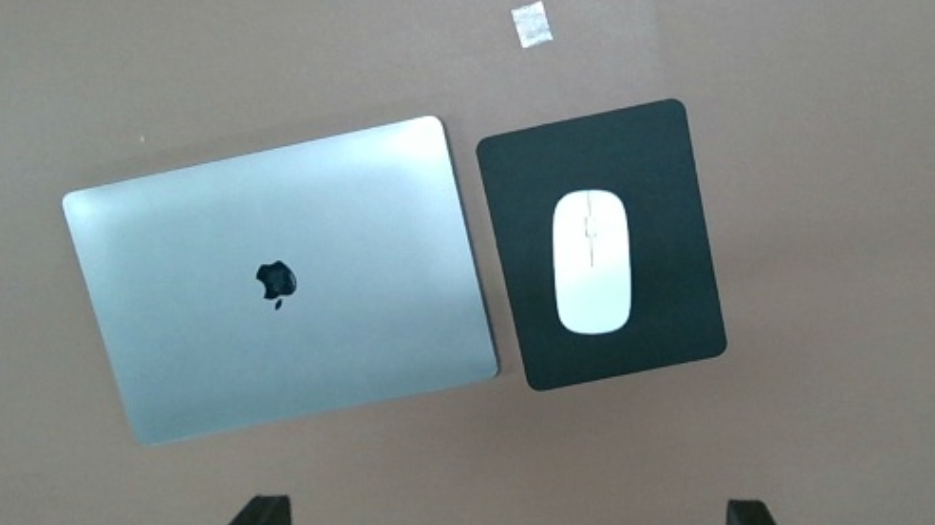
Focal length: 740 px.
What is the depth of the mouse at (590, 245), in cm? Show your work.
Real size ≈ 11.3 cm
Edge pixels: (588, 189), (595, 333)
Size in the image = √((595 - 588)² + (333 - 189)²) = 144 px
Distance = focal length × real size / size in the image = 740 × 11.3 / 144 = 58.1 cm
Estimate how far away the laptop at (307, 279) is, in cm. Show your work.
Real size ≈ 30.5 cm
Edge pixels: (100, 324), (468, 245)
Size in the image = √((468 - 100)² + (324 - 245)²) = 376 px
Distance = focal length × real size / size in the image = 740 × 30.5 / 376 = 60.0 cm
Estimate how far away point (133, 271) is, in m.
0.578
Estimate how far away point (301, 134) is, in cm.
56.6
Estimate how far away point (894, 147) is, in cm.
56.3
